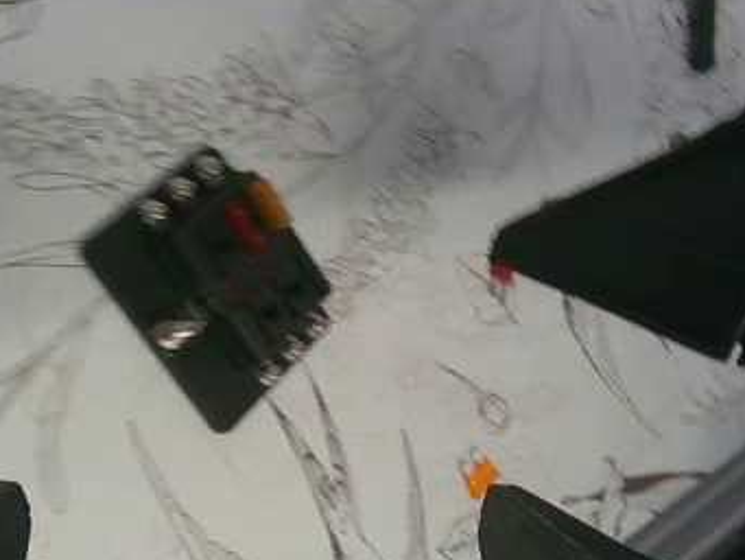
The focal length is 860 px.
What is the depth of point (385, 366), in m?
0.368
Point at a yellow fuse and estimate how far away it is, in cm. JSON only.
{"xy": [267, 202], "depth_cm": 30.4}
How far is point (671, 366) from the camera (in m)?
0.498
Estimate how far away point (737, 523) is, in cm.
50.5
